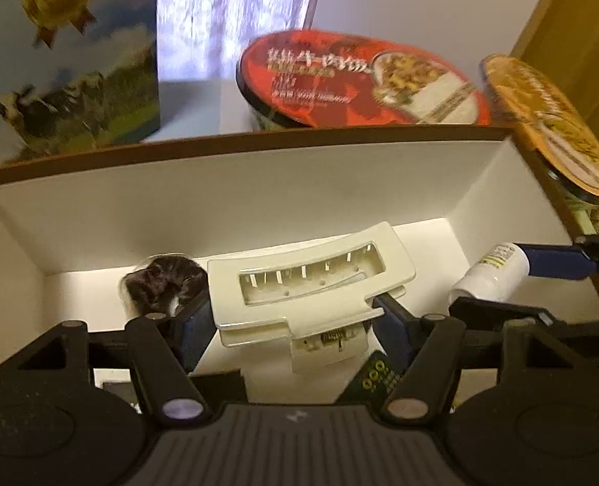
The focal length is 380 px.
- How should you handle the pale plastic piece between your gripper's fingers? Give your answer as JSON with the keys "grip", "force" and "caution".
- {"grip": "hold it by its two opposite ends", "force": "gentle but firm", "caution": "lift it slowly so it doesn't twist out or knock the sides"}
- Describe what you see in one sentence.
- A black gripper reaches into a white-lined drawer or box holding a pale plastic piece with a slotted window, a dark hair scrunchie and some dark flat items, with red and orange food containers behind it.
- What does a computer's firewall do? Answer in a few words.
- Filters network traffic
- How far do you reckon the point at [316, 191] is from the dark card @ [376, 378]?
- roughly 13 cm
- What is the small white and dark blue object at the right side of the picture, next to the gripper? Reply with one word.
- Bottle
